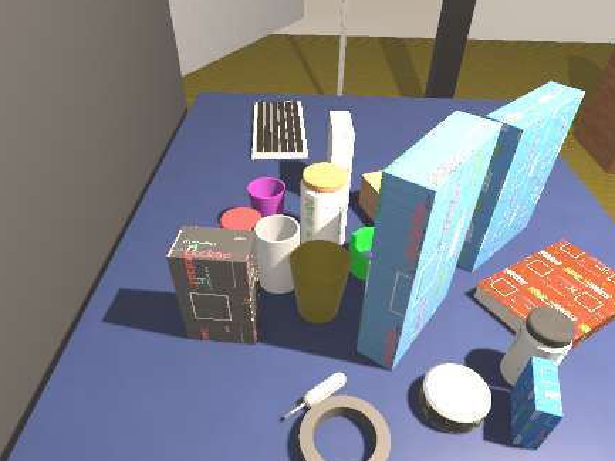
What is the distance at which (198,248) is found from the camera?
1.824ft

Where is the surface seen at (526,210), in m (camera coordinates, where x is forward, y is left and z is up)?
(0.812, -0.400, 0.036)

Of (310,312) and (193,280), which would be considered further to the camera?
(310,312)

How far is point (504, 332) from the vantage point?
66.2 centimetres

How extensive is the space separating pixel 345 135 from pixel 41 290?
1.800 feet

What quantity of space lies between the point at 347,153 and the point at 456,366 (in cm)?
42.9

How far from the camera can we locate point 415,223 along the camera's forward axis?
0.455m

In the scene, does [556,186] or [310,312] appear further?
[556,186]

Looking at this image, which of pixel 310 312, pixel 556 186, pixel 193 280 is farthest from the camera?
pixel 556 186

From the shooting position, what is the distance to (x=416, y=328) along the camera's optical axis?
24.74 inches

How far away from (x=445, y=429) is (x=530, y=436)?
3.81 inches

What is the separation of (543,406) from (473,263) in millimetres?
308

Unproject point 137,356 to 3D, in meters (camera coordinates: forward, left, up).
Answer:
(0.621, 0.241, -0.179)

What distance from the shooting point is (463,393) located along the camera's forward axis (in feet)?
1.776

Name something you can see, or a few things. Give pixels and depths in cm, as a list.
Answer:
- book (560, 288): 69.5 cm
- box (218, 282): 56.5 cm
- jar (323, 203): 72.4 cm

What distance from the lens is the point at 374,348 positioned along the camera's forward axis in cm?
60.4

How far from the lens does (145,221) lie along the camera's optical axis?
86.7 centimetres

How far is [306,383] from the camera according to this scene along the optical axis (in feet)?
1.934
